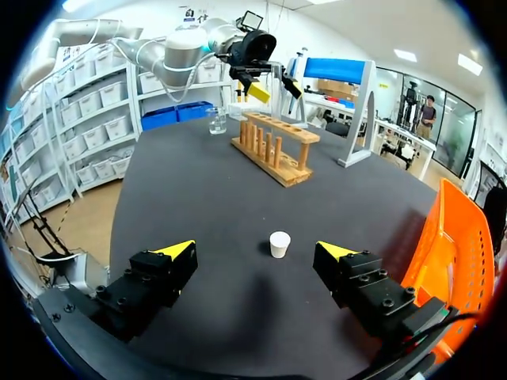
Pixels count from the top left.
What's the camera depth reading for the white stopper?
Approximately 159 mm
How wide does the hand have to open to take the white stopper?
Approximately 20 mm
